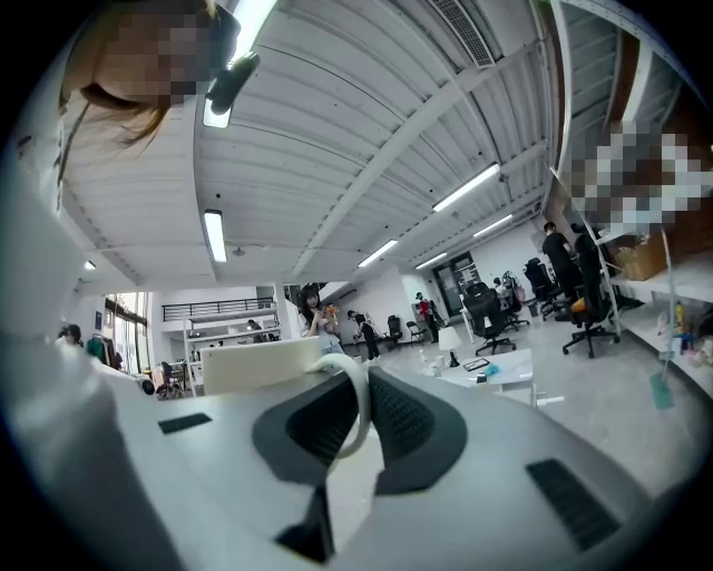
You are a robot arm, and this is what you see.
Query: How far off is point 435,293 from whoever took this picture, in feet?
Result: 18.4
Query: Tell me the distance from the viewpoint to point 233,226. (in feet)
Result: 7.4
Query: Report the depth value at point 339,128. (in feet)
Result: 4.6
